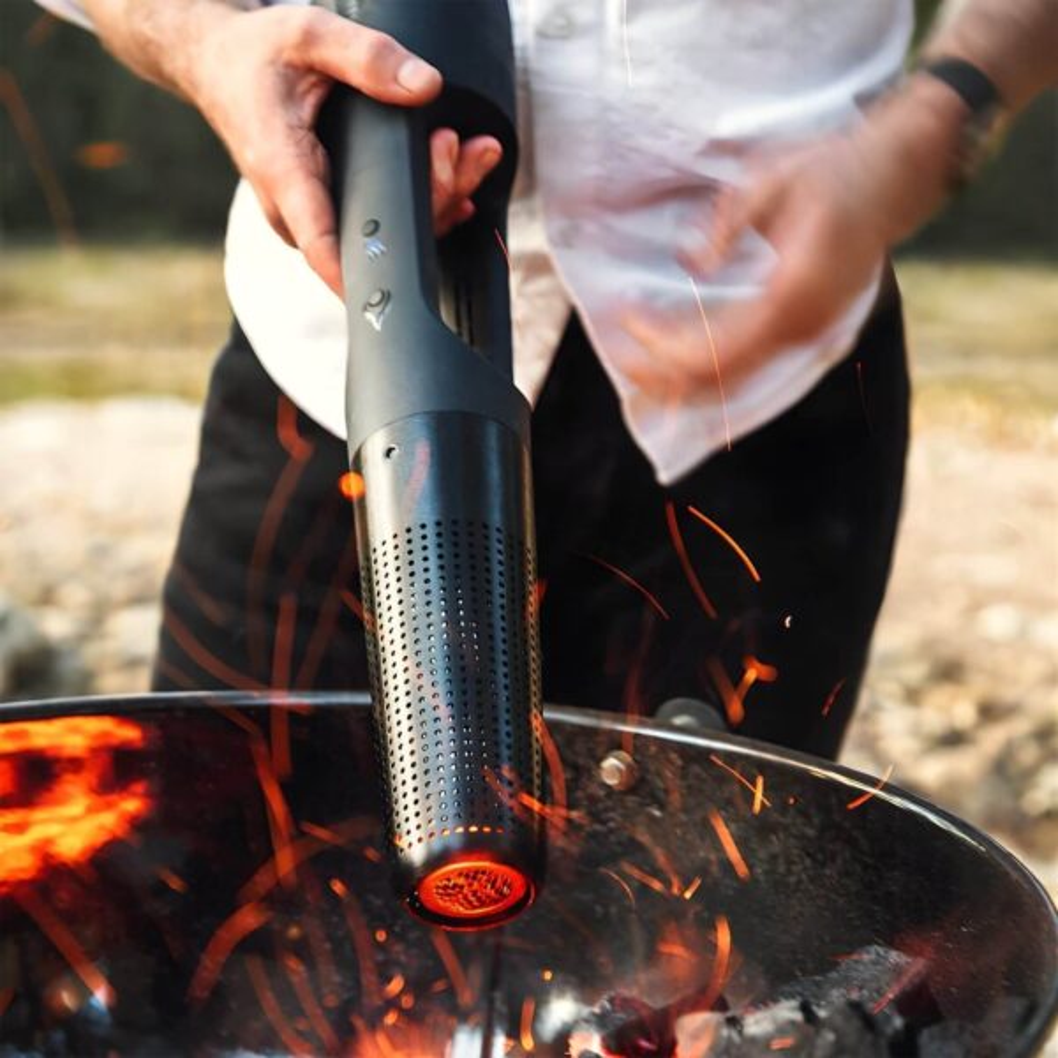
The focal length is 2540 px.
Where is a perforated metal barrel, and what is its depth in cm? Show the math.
Position in the image: (454, 663)
Edge pixels: (439, 417), (471, 924)
Apparent span = √((471 - 439)² + (924 - 417)²) = 508 px
Physical span ≈ 22.1 cm
Distance = focal length · physical span / apparent span = 2540 · 22.1 / 508 = 110.5 cm
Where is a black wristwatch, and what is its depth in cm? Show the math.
Position in the image: (976, 113)
Edge pixels: (960, 59), (976, 173)
Apparent span = √((976 - 960)² + (173 - 59)²) = 115 px
Physical span ≈ 5.6 cm
Distance = focal length · physical span / apparent span = 2540 · 5.6 / 115 = 123.7 cm
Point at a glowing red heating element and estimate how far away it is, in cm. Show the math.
Position in the image: (475, 893)
Edge pixels: (417, 894), (531, 889)
Apparent span = √((531 - 417)² + (894 - 889)²) = 114 px
Physical span ≈ 5.0 cm
Distance = focal length · physical span / apparent span = 2540 · 5.0 / 114 = 111.4 cm
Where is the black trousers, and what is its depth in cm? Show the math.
Position in the image: (588, 547)
Edge pixels: (175, 558), (889, 542)
Apparent span = √((889 - 175)² + (558 - 542)²) = 714 px
Physical span ≈ 41.2 cm
Distance = focal length · physical span / apparent span = 2540 · 41.2 / 714 = 146.6 cm
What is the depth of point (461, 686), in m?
1.092
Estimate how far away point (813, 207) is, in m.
1.147
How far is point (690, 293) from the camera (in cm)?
141.6
